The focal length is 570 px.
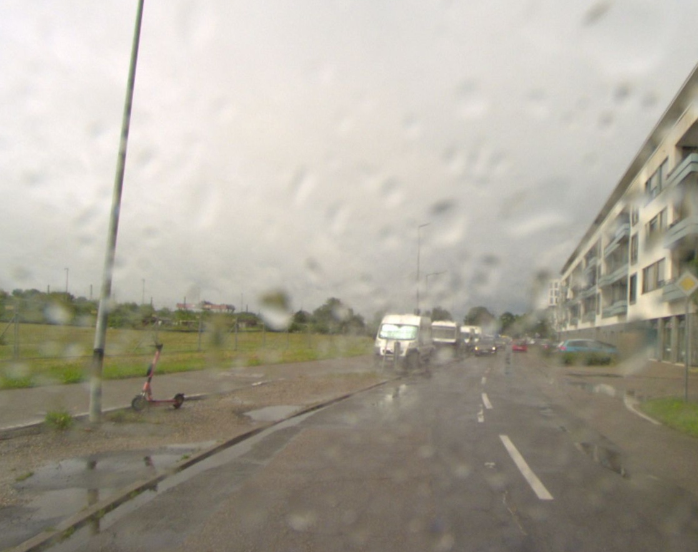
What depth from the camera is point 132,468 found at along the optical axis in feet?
22.5

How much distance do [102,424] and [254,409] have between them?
327 centimetres

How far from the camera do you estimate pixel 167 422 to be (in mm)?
10001

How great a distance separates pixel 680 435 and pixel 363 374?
12.2 metres

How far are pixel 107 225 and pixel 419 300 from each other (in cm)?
2792

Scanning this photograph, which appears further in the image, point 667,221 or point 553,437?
point 667,221

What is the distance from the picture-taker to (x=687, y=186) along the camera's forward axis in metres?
33.9

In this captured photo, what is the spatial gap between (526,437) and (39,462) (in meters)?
6.55

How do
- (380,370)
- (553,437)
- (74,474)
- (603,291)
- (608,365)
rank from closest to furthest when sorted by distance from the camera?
(74,474)
(553,437)
(380,370)
(608,365)
(603,291)

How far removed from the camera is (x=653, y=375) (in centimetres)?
2554

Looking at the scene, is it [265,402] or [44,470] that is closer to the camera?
[44,470]

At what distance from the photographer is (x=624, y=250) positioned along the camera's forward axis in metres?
56.2

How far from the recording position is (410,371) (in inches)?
920

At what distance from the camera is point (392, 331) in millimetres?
26162

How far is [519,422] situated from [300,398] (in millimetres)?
5688

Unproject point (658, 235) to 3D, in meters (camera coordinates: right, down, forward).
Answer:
(22.85, -2.89, 40.15)

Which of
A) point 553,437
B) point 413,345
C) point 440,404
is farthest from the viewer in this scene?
point 413,345

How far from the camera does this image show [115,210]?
30.9 feet

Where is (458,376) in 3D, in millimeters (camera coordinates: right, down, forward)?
(4421, 3986, 21850)

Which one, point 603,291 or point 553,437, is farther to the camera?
point 603,291

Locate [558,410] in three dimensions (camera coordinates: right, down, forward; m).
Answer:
(4.67, 2.98, 11.95)

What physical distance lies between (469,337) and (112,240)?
5022cm

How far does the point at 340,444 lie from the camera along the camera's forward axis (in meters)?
8.26
